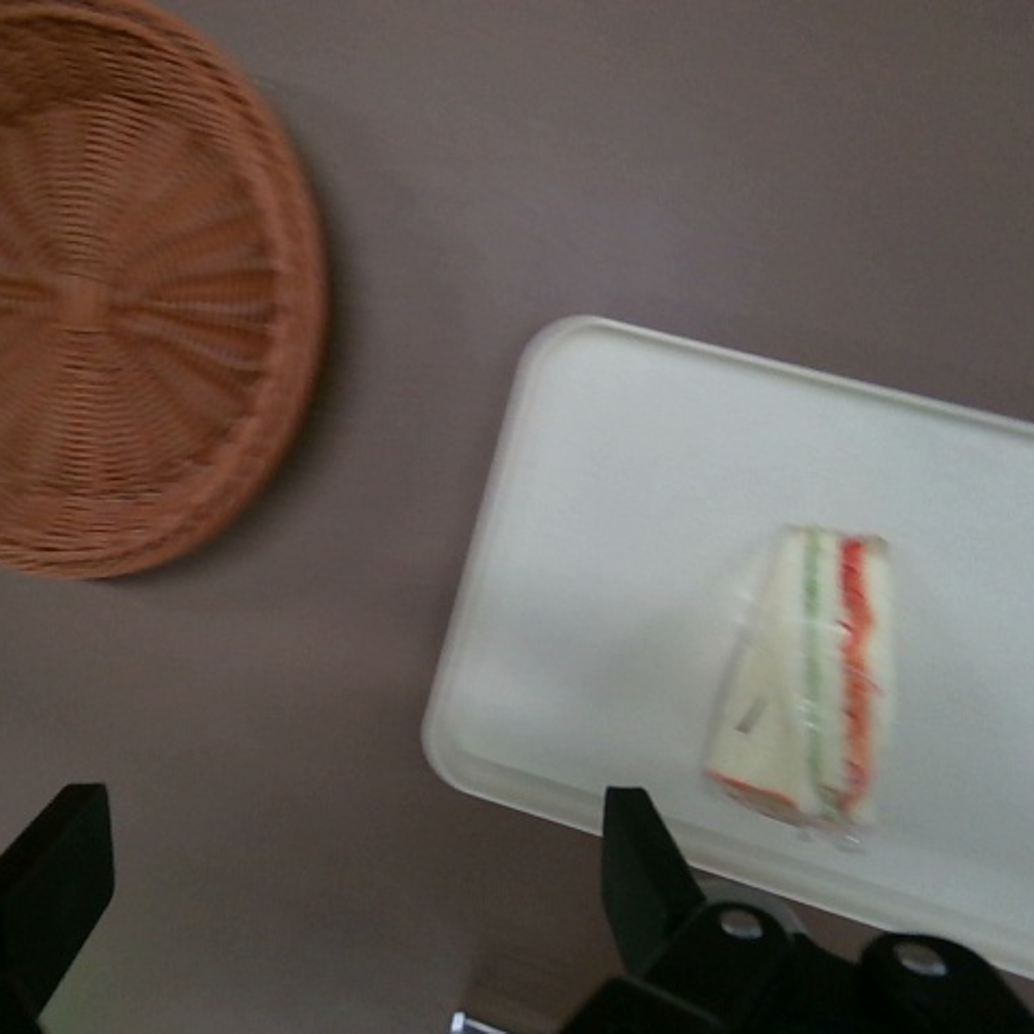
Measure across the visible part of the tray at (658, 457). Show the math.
Actual size ≈ 26.8 cm
Edges: (758, 887), (882, 391)
Size in the image = √((882 − 758)² + (887 − 391)²) = 511 px
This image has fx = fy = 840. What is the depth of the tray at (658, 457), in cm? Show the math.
Distance = focal length × actual size ÷ size in the image = 840 × 26.8 ÷ 511 = 44.1 cm
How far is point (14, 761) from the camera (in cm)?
53.4
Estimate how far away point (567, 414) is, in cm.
43.4
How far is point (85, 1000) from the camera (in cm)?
54.9
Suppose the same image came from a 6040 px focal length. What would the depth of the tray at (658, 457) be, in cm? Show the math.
Distance = focal length × actual size ÷ size in the image = 6040 × 26.8 ÷ 511 = 316.8 cm
